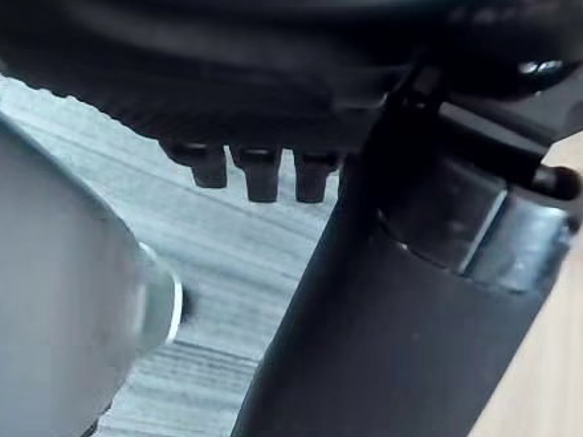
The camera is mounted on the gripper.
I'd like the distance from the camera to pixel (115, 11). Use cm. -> ~4.5 centimetres
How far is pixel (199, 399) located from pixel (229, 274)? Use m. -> ~0.155 metres
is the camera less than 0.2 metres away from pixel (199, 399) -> no
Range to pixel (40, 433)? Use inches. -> ~3.2 inches
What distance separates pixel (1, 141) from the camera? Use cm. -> ~6.7 centimetres
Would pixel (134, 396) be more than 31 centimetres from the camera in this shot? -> yes
